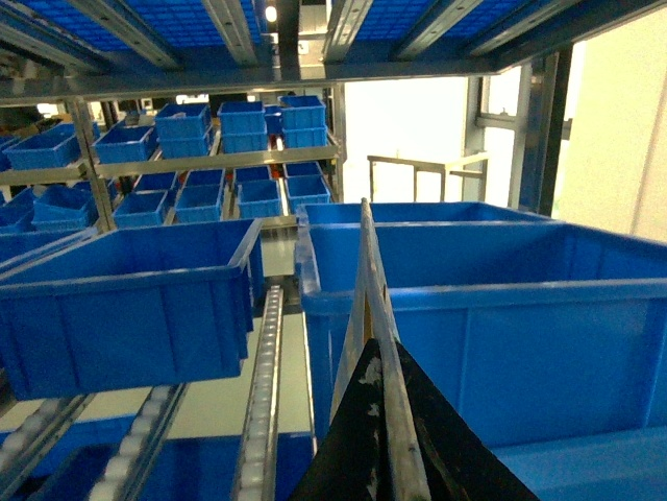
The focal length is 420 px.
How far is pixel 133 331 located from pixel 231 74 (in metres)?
0.53

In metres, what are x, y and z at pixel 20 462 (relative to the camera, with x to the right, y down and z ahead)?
(-0.379, 0.237, 0.488)

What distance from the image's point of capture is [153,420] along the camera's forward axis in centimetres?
53.7

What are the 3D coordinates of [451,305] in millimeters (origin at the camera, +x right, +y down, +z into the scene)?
(89, 37, 346)

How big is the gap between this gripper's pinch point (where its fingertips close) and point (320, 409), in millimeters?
297

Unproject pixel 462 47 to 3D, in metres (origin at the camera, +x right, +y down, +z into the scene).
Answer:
(0.238, -0.430, 0.842)

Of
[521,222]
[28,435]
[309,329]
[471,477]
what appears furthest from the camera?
[521,222]

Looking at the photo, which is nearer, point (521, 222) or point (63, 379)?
point (63, 379)

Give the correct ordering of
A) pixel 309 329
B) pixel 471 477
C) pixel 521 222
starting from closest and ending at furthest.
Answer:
1. pixel 471 477
2. pixel 309 329
3. pixel 521 222

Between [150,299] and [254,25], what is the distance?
459mm

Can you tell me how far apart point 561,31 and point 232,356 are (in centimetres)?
72.3

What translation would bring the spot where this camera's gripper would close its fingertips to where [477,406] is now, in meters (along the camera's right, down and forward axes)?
(0.114, 0.112, 0.284)

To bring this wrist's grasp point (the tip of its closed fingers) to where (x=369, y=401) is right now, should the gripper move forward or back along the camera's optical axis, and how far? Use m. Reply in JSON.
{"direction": "back", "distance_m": 0.026}

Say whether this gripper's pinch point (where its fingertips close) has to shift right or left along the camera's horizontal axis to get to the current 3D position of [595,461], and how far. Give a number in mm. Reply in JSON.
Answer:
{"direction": "right", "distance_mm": 222}

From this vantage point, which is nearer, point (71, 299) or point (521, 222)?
point (71, 299)

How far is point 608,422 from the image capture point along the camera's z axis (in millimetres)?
409

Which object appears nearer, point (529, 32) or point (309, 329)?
point (309, 329)

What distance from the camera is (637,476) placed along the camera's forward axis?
1.253ft

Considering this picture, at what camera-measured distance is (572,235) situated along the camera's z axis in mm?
694

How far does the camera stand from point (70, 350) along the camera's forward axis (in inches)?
22.02

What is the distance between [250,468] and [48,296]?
0.34 metres

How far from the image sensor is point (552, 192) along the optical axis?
890mm

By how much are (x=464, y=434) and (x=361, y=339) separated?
6.6 cm

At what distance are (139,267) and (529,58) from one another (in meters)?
0.92

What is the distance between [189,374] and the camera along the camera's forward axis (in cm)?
60.1

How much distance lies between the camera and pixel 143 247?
0.94 meters

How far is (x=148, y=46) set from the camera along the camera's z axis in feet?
2.16
